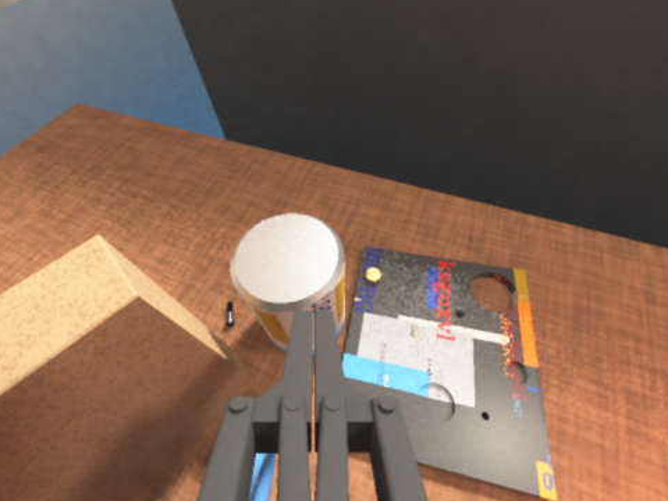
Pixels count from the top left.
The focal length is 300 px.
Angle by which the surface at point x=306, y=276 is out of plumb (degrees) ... 90°
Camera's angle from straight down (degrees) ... 33°
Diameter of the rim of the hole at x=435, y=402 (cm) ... 3 centimeters
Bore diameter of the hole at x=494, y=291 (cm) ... 4 centimeters
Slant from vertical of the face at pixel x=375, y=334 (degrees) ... 90°
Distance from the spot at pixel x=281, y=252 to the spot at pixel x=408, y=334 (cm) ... 14 centimeters
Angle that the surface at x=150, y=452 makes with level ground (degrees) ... 90°
